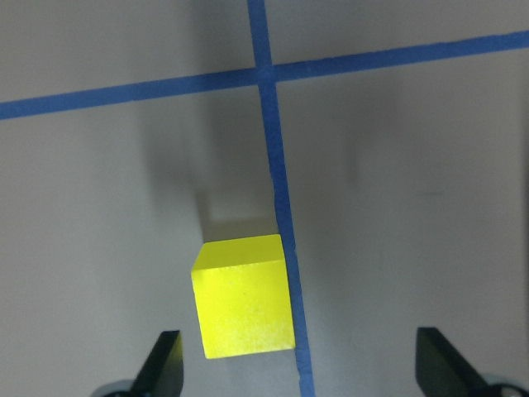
To center the gripper on the block, go left or right?
Answer: left
How far from the camera would you say the block is? A rough figure will do.
Answer: roughly 0.20m
